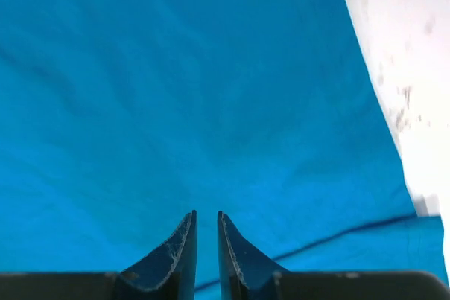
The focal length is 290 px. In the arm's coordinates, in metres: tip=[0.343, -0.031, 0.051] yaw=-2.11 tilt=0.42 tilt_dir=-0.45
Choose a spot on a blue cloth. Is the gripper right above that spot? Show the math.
Blue cloth: pixel (126, 115)
Spot straight below the gripper: (209, 182)
Error right in the picture ≈ -0.049 m
Error up in the picture ≈ 0.043 m
Picture right, in the arm's axes = (cos(yaw), sin(yaw)) = (cos(-2.11), sin(-2.11)) = (-0.513, -0.858)
Picture up, in the arm's axes = (-sin(yaw), cos(yaw)) = (0.858, -0.513)
Move = error right × picture right + error up × picture up = -0.049 × (-0.513, -0.858) + 0.043 × (0.858, -0.513) = (0.062, 0.020) m
New position = tip + move = (0.343, -0.031) + (0.062, 0.020) = (0.405, -0.011) m
Distance to move = √(0.062² + 0.020²) = 0.065 m
Lined up (within 0.02 m)? 0.065 ≥ 0.02, so no
